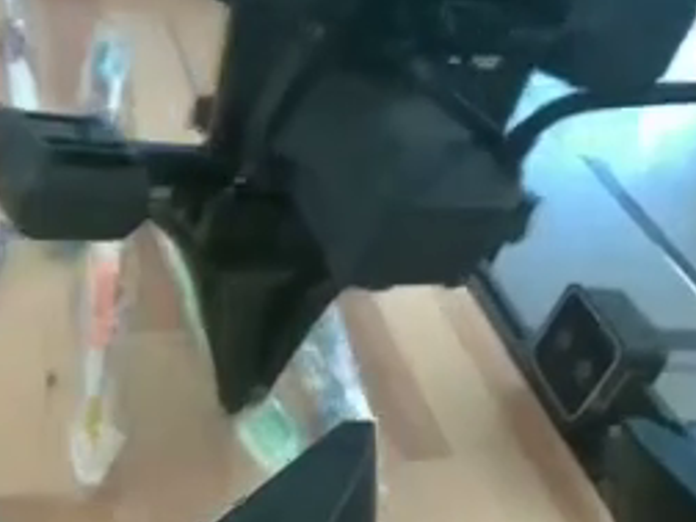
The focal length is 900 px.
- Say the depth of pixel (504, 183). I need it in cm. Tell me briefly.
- Somewhere near 24.8 cm.
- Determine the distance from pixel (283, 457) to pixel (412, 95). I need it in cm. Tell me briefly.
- Just about 14.0 cm.
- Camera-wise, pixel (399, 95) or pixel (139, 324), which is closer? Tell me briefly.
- Looks like pixel (399, 95).
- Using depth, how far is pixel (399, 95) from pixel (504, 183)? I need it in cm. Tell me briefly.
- Roughly 3.9 cm.
